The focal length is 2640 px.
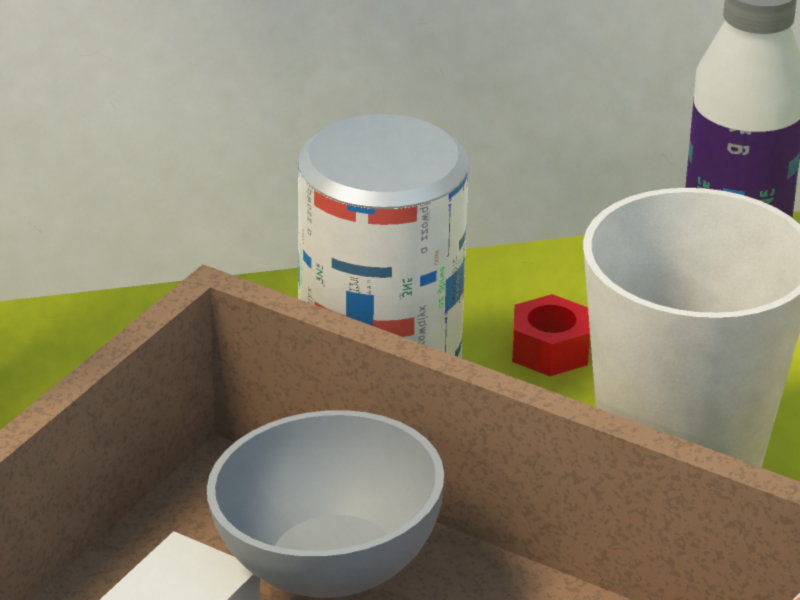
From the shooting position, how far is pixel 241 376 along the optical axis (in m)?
1.040

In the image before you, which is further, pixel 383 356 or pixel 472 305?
pixel 472 305

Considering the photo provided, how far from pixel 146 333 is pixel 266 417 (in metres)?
0.071

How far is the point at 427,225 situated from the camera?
3.296 ft

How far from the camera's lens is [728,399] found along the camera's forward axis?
0.984 m

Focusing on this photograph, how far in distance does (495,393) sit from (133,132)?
1.735ft

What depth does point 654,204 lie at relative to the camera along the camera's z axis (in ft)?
3.361

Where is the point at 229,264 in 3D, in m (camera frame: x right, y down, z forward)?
(-0.098, -0.020, 1.515)

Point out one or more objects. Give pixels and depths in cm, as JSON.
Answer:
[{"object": "bottle", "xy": [749, 106], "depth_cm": 111.0}, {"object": "bowl", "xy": [327, 500], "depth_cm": 98.5}]

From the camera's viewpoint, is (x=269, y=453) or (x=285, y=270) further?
(x=285, y=270)

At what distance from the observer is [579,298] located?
3.789ft

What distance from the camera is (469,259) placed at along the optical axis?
1.179 metres

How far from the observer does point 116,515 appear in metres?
1.016

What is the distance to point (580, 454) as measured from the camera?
0.964m

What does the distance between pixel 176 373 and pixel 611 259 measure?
6.86 inches

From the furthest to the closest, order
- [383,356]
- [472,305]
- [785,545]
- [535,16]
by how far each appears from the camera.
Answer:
[535,16], [472,305], [383,356], [785,545]

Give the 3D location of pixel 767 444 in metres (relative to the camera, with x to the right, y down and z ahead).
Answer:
(0.143, 0.056, 1.028)

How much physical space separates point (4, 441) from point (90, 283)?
56.3 centimetres
